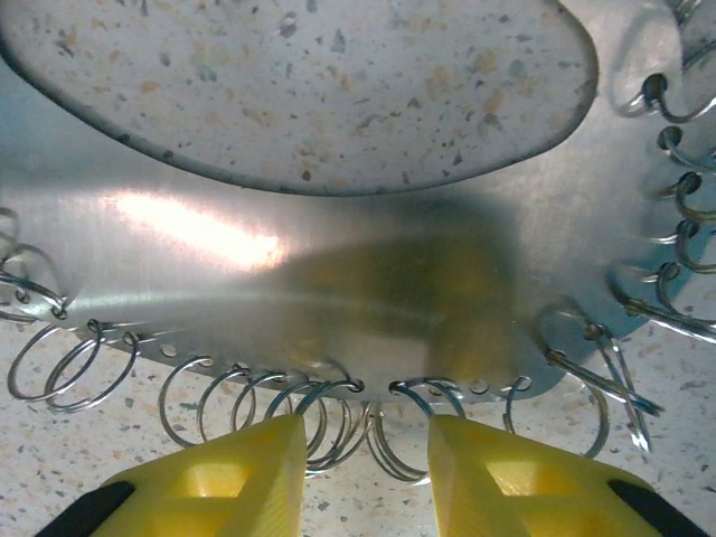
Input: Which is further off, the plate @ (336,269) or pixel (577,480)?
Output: plate @ (336,269)
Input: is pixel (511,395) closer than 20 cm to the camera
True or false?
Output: True
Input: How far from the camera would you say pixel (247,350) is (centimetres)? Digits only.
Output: 10.8
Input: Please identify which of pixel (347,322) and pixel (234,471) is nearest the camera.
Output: pixel (234,471)
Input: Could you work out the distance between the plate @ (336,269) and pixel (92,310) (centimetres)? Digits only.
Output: 6.4
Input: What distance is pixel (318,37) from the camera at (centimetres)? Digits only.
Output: 8.1
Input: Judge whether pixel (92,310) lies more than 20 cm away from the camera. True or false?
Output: False
